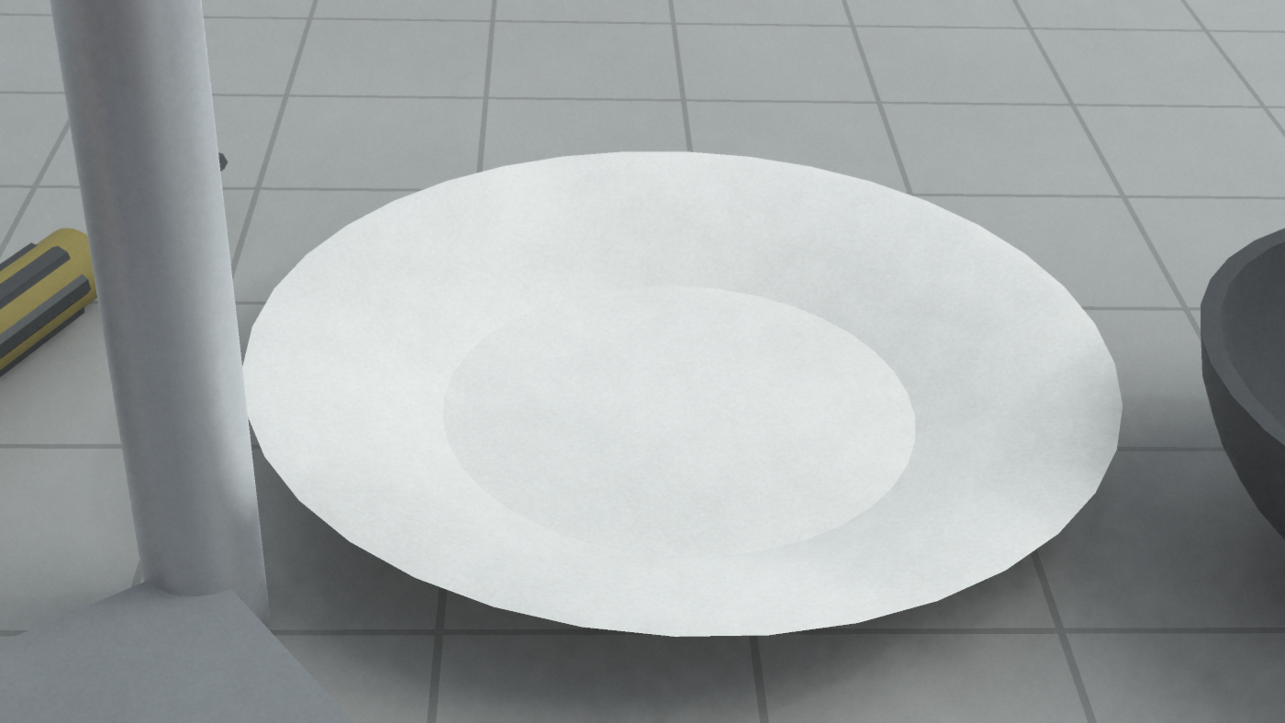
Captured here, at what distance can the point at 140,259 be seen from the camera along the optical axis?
21.7cm

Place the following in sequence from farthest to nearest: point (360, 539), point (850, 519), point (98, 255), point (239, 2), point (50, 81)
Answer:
point (239, 2), point (50, 81), point (850, 519), point (360, 539), point (98, 255)

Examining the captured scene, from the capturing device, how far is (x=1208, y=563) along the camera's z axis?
27.7 centimetres

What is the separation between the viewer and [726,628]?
0.237m

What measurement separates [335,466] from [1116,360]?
14.5 cm

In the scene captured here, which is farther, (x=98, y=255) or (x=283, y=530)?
(x=283, y=530)

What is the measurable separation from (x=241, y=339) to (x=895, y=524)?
126mm

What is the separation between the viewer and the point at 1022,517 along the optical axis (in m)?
0.261

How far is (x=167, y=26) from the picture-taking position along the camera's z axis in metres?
0.203

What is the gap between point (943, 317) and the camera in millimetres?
316

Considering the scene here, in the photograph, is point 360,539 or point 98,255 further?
point 360,539

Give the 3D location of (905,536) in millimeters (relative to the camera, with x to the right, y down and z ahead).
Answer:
(39, 26, 263)

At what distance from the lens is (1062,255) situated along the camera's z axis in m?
0.357

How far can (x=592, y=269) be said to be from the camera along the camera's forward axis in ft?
1.097

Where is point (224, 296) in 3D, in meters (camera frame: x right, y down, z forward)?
(-0.053, -0.008, 0.226)

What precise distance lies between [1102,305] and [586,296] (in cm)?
9.9

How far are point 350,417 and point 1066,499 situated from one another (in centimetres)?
11.1

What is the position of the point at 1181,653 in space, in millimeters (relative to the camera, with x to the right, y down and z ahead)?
(78, 43, 260)

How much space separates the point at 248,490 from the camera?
0.800 ft

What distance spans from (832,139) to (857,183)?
0.182 ft

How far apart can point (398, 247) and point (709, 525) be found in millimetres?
87

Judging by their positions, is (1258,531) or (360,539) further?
(1258,531)

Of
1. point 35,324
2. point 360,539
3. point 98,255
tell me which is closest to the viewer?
point 98,255
